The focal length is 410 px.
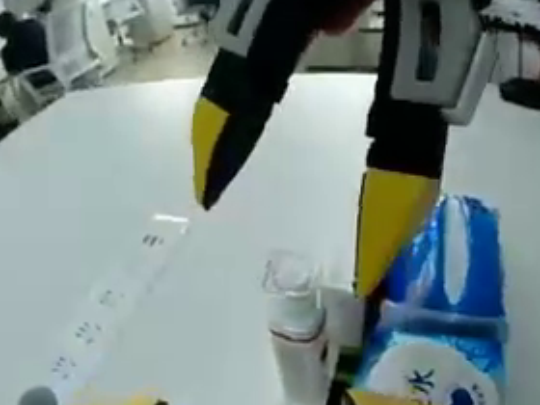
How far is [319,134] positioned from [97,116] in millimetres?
463

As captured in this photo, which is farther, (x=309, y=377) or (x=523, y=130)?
(x=523, y=130)

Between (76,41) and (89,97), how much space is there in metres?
2.08

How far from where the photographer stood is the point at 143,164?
559mm

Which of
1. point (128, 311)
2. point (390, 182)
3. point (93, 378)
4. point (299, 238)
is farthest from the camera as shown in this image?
point (299, 238)

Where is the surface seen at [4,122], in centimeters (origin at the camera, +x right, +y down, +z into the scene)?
(-229.4, -73.4, 299.8)

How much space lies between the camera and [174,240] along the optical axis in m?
0.42

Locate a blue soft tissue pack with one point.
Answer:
(446,334)

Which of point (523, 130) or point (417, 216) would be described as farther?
point (523, 130)

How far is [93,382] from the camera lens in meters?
0.29

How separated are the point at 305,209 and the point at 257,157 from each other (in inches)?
5.14

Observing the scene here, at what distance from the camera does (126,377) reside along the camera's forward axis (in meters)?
0.29

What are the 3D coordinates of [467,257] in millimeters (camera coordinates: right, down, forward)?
(142, 37, 268)

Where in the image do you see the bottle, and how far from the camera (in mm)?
[292, 324], 210 mm

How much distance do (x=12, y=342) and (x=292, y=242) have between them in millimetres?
295

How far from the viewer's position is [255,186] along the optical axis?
47.7 centimetres

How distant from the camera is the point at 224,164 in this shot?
6.82 inches

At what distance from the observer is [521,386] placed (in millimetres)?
234

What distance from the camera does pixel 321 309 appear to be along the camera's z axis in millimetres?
215
